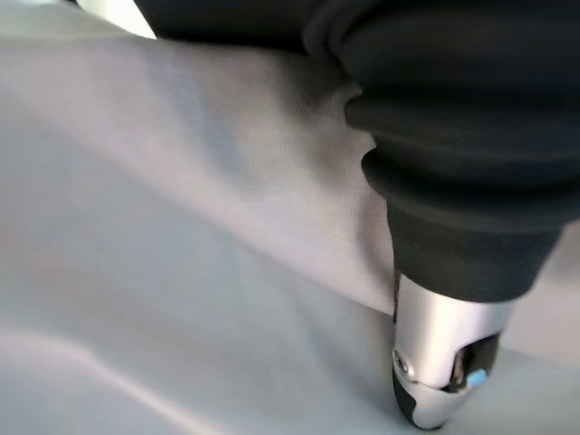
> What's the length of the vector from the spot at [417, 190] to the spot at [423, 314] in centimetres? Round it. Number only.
3
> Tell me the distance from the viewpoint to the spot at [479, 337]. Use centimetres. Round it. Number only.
6
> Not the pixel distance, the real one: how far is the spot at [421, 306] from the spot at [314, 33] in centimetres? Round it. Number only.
6
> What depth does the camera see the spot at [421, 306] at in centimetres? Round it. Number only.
6
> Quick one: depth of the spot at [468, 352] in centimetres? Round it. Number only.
6
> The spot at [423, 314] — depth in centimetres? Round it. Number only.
6
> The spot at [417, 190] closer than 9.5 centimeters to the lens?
yes
